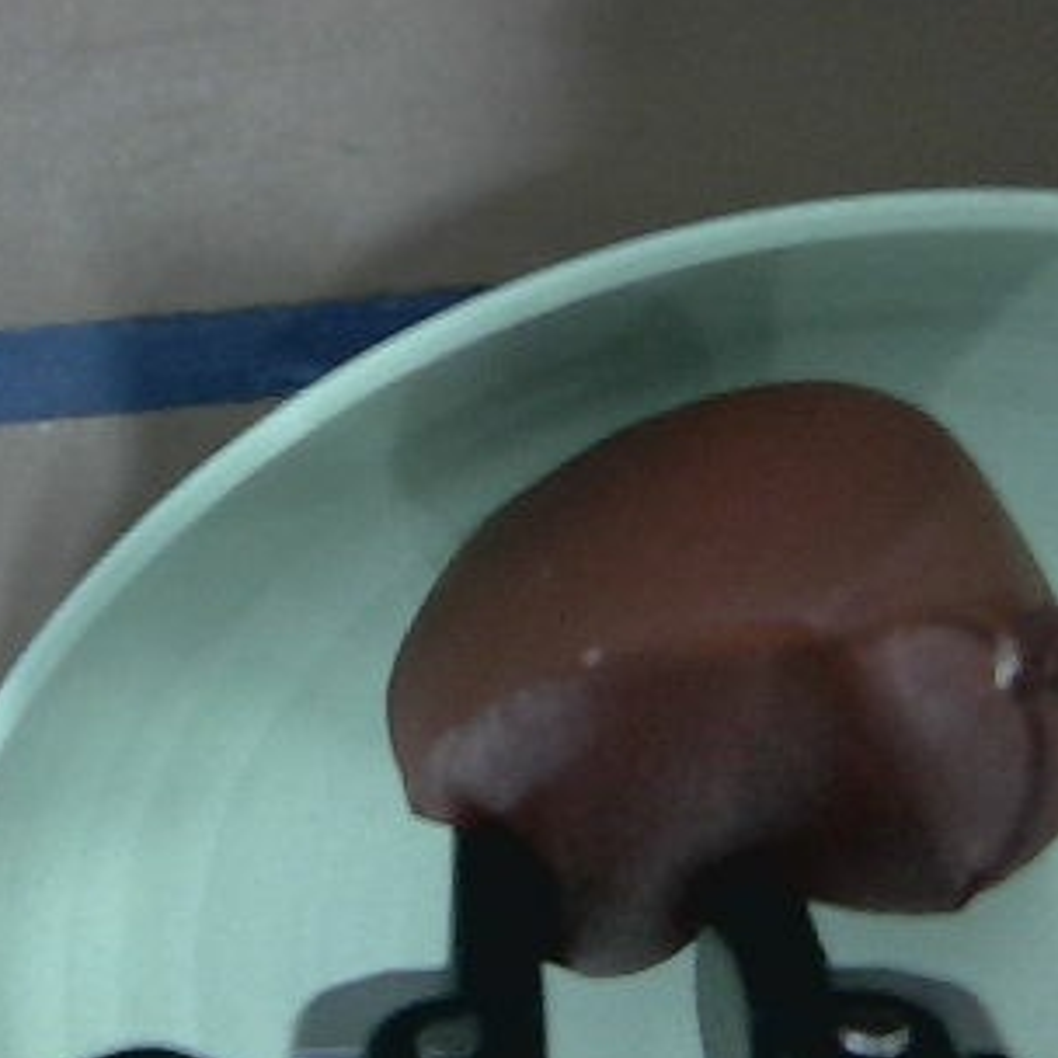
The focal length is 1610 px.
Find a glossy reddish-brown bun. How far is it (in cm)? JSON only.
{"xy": [760, 642], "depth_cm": 13.1}
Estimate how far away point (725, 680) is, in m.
0.132
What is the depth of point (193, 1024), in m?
0.178
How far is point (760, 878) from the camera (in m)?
0.138
